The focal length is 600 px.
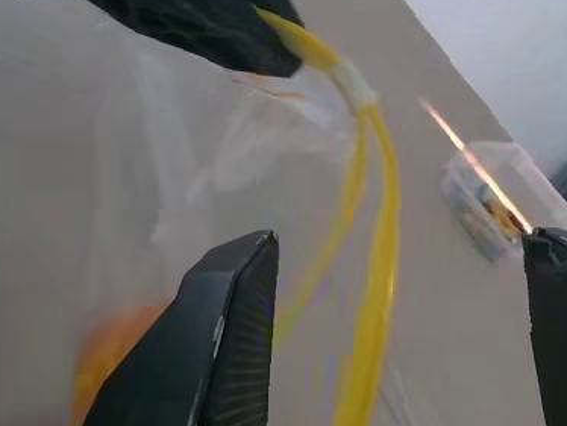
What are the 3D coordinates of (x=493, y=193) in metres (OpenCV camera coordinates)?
(0.189, -0.017, 0.521)

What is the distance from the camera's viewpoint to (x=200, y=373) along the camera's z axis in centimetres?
6.3

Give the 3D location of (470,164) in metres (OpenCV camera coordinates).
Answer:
(0.184, -0.047, 0.570)

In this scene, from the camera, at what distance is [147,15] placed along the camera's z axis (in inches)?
5.43

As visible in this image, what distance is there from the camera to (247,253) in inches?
3.32

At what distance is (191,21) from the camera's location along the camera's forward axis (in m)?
0.14

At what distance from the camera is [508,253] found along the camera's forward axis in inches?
19.60

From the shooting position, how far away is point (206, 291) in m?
0.07

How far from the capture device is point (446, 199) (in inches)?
19.98

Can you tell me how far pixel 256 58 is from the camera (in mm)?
140

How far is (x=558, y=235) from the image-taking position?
0.282 ft

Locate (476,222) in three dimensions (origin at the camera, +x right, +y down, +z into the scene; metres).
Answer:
(0.166, 0.008, 0.500)
